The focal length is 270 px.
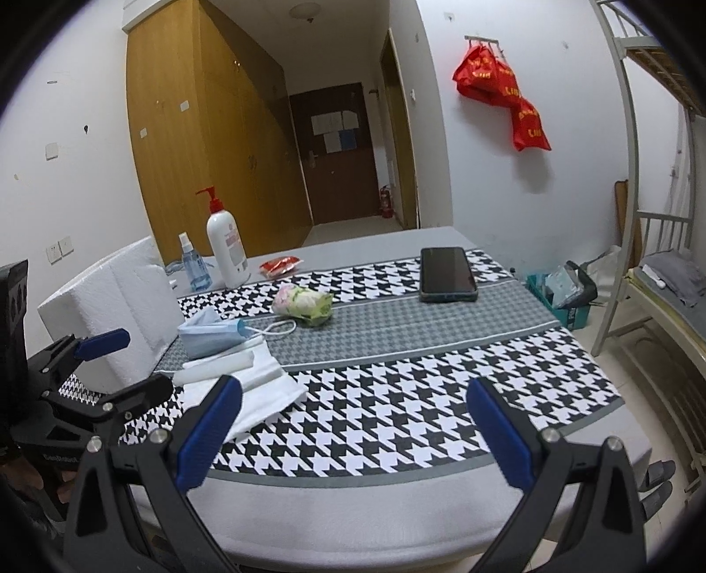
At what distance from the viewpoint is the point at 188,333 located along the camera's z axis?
0.283m

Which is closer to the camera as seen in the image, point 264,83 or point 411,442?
point 411,442

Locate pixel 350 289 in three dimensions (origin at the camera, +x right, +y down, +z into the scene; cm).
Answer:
(-0.4, -1.5, 40.0)

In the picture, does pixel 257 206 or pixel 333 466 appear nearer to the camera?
pixel 333 466

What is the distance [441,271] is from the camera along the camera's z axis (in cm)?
37.8

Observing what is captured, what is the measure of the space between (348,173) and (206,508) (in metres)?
3.981

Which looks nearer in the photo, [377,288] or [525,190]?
[377,288]

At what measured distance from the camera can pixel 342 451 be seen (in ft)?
0.595

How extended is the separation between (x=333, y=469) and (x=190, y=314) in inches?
15.47

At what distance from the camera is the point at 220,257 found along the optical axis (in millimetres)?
451

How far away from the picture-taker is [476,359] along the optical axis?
0.236 metres

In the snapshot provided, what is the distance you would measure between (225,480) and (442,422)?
7.07 inches

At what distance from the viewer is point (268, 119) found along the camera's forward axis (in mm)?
2220

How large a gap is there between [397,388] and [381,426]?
4.2 centimetres

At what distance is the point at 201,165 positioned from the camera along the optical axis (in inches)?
48.77

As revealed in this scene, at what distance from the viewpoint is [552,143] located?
3.348 feet

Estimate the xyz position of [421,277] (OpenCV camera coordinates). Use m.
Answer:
(0.096, -0.032, 0.375)

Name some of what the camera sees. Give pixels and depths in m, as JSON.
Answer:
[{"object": "dark phone", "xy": [448, 273], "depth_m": 0.368}, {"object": "white pump bottle", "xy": [227, 251], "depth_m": 0.453}]
